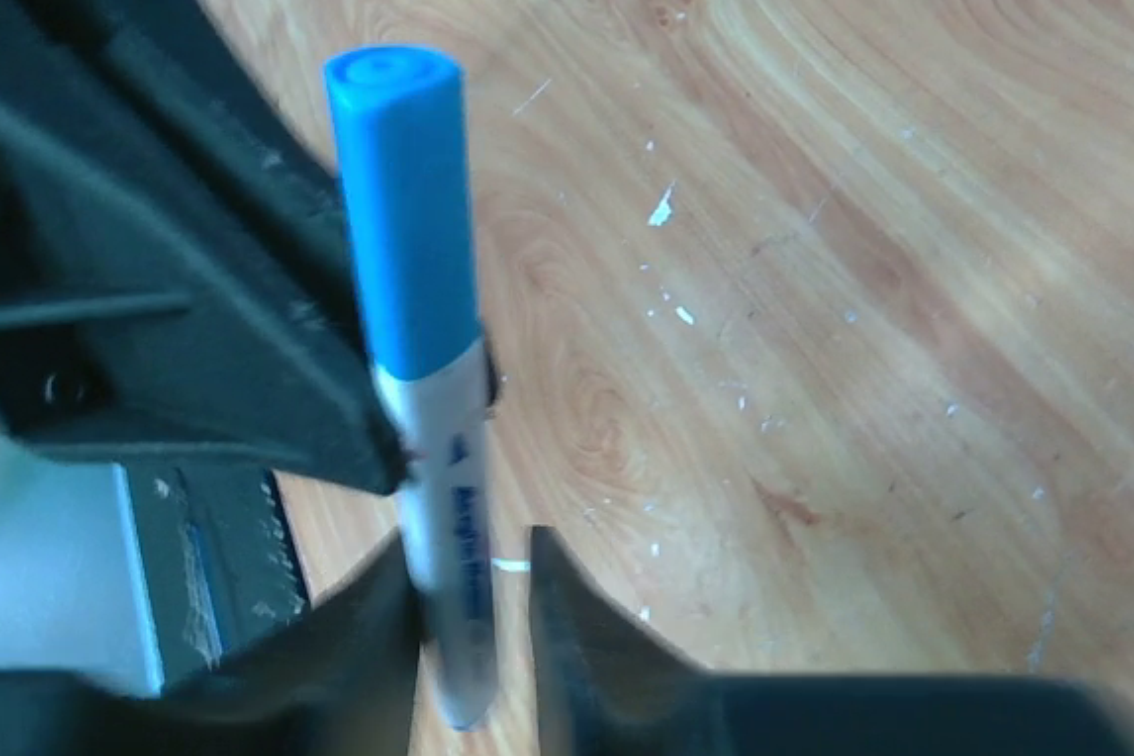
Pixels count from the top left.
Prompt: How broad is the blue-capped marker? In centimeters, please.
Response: 1.2 centimetres.

